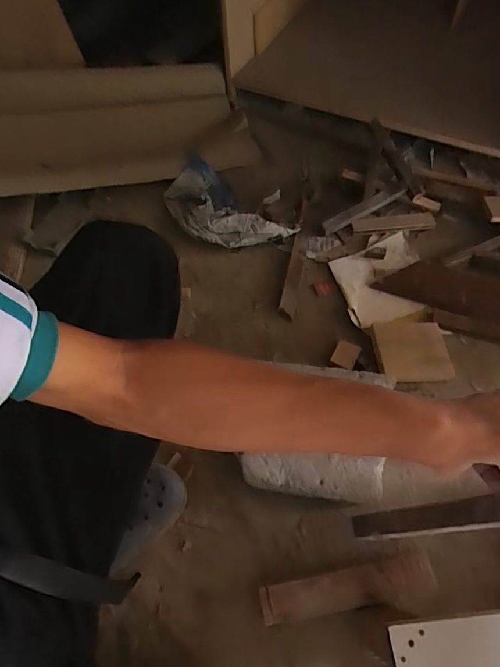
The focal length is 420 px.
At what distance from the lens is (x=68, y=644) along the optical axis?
14.60 inches

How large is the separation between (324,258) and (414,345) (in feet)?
0.891

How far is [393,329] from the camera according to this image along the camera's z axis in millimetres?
766

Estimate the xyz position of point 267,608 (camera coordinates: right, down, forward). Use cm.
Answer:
(2.4, 36.9, 56.9)

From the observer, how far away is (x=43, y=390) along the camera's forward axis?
30.4 cm

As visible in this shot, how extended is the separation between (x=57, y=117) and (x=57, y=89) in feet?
0.188

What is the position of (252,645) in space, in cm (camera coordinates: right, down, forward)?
(0.3, 42.3, 57.5)

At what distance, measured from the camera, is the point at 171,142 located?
96.2cm

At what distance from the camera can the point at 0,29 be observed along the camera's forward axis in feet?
3.429

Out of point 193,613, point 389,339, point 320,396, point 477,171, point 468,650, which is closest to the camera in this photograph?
point 320,396

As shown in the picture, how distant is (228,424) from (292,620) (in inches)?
16.07

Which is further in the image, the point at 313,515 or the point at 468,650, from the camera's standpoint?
the point at 313,515

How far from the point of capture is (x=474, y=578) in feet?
1.925

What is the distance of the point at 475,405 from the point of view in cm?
29.4

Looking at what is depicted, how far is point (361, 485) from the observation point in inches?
24.23

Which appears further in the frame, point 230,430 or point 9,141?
point 9,141

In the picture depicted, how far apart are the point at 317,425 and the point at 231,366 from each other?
0.250 feet

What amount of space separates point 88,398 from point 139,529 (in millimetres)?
344

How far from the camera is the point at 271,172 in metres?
1.006

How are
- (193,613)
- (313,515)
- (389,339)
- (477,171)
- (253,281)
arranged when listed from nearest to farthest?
(193,613)
(313,515)
(389,339)
(253,281)
(477,171)

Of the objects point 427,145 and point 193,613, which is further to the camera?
point 427,145

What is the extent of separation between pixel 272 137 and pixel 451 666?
102.2 cm

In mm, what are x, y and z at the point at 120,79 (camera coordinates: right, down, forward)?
(-296, -578, 966)
